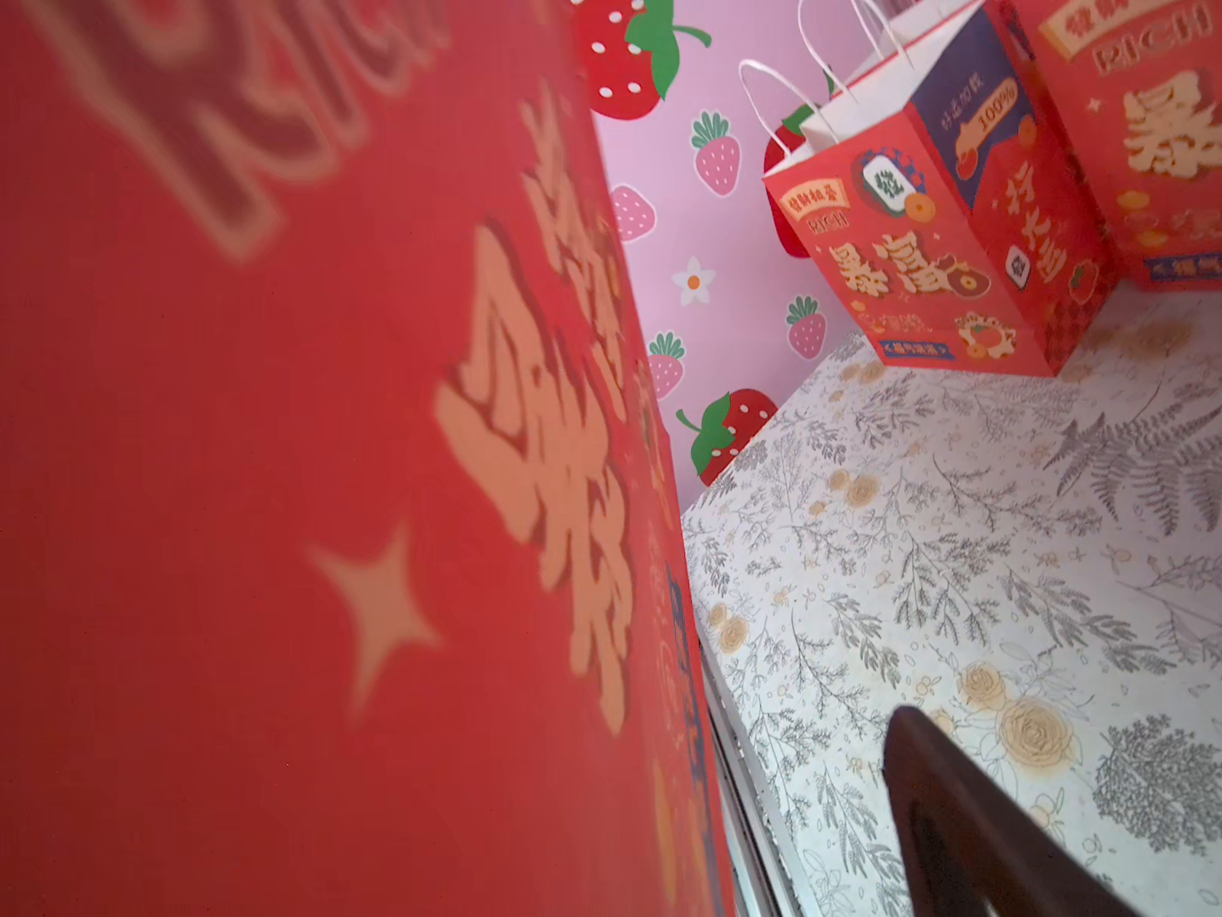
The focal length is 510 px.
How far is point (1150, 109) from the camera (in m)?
0.34
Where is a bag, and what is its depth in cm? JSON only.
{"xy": [927, 192], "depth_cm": 39.9}
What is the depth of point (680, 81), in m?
0.66
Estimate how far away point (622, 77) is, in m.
0.65
